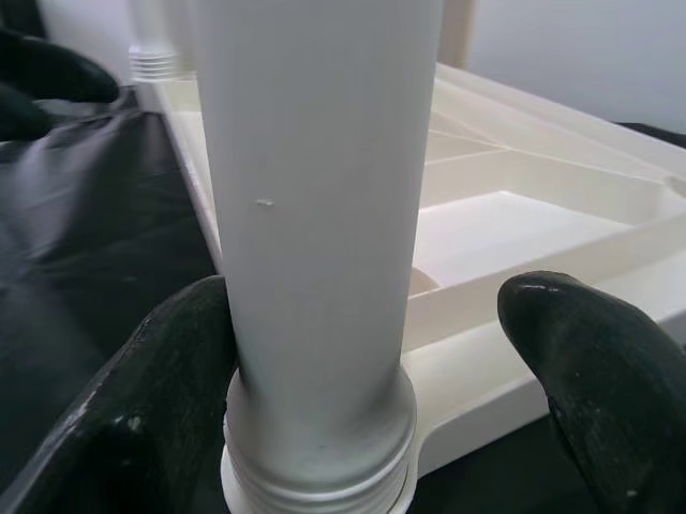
From where the picture was taken, the leg at (315, 214) is about 65 millimeters away.
The distance from the camera to point (300, 414) is 82 millimeters.
The distance from the camera to point (286, 125) is 61 millimeters.
The camera sees point (209, 363) at a depth of 71 millimeters.
